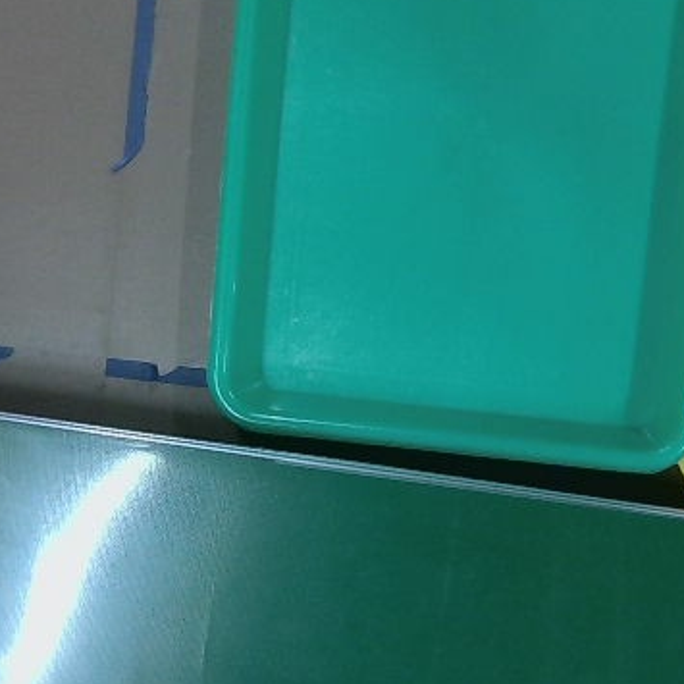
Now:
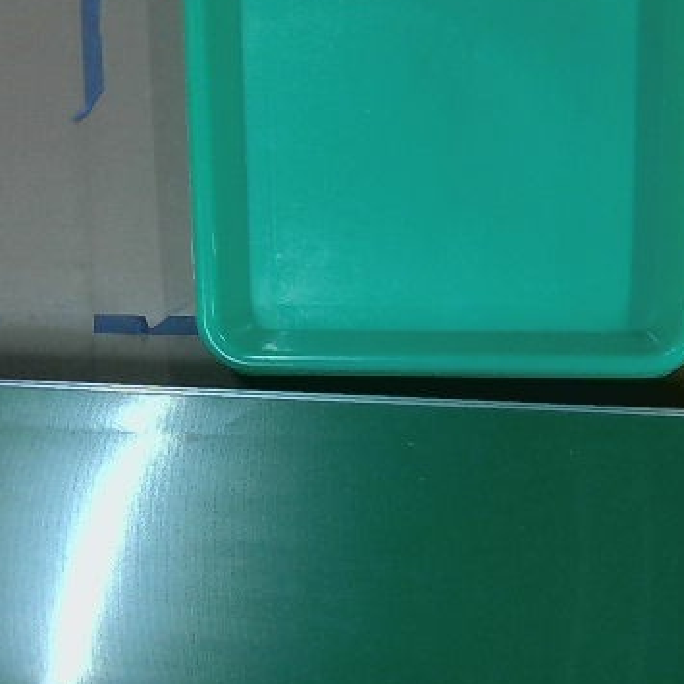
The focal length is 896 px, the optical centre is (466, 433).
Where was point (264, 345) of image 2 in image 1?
[271, 405]
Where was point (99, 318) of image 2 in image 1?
[111, 362]
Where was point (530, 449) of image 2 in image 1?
[519, 533]
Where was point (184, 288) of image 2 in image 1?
[198, 341]
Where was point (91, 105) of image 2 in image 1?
[129, 158]
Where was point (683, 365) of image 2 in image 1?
[675, 464]
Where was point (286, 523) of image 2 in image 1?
[272, 581]
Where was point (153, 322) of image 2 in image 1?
[163, 371]
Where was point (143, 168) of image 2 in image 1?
[172, 223]
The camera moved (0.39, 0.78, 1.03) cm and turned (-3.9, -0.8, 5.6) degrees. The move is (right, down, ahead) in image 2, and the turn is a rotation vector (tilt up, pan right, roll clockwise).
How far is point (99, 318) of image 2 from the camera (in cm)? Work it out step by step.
Same point in image 1: (111, 362)
Lens distortion: small
Corrected for the turn = (111, 362) rotated by (3.9, 0.8, -5.6) degrees = (115, 335)
Shift in y = 335 - 318 = 17 px
Pixels from centre = 335 - 433 = -98 px
Depth = (focal length * move down - pixels from centre * move ahead) / shift = (896 * 0.78 - (-98) * 1.03) / 17 = (698.88 - (-100.94)) / 17 = 799.82 / 17 = 47.0 cm
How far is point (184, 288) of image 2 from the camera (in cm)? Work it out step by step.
Same point in image 1: (198, 341)
Lens distortion: small
Corrected for the turn = (198, 341) rotated by (3.9, 0.8, -5.6) degrees = (199, 306)
Shift in y = 306 - 288 = 18 px
Pixels from centre = 306 - 433 = -127 px
Depth = (focal length * move down - pixels from centre * move ahead) / shift = (896 * 0.78 - (-127) * 1.03) / 18 = (698.88 - (-130.81)) / 18 = 829.69 / 18 = 46.1 cm
